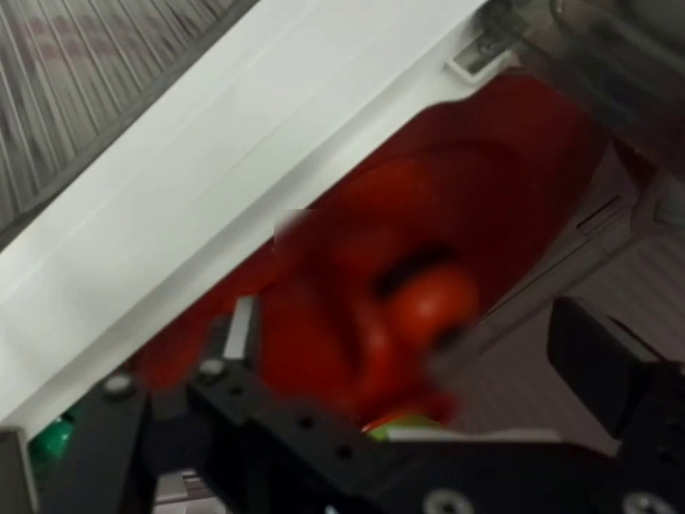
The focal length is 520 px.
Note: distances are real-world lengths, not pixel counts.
Please determine how far apart the spot at pixel (14,183) and the spot at pixel (16,450) are. Answer: around 11 cm
What is the range offset of the spot at pixel (14,183) behind the spot at pixel (82,349)? Answer: around 4 cm
depth of the spot at pixel (168,158) Answer: around 17 cm
Say the depth of the spot at pixel (75,492). Answer: around 8 cm
